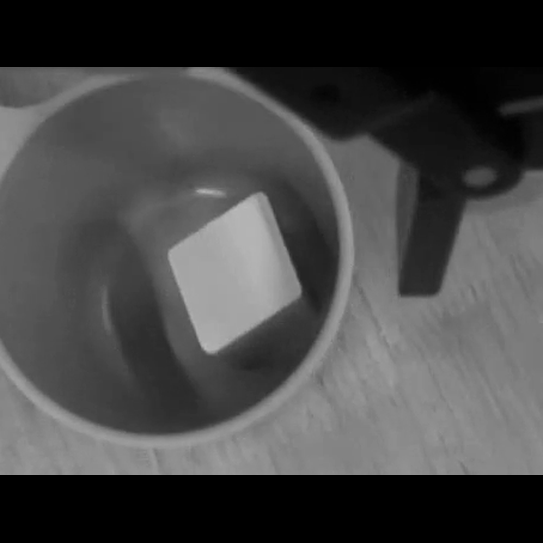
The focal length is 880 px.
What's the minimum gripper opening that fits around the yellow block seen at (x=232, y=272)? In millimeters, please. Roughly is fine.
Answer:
31
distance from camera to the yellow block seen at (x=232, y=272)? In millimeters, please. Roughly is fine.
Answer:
228
